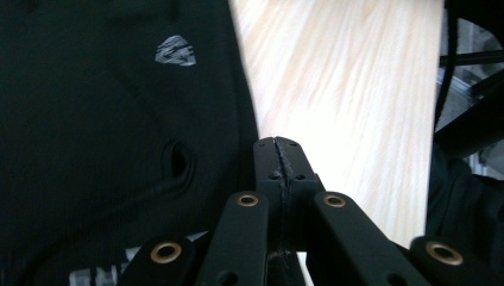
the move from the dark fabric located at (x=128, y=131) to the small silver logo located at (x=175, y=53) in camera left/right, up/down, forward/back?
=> right: 0.9 cm, up: 4.0 cm and forward: 2.8 cm
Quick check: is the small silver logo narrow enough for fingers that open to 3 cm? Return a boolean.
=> true
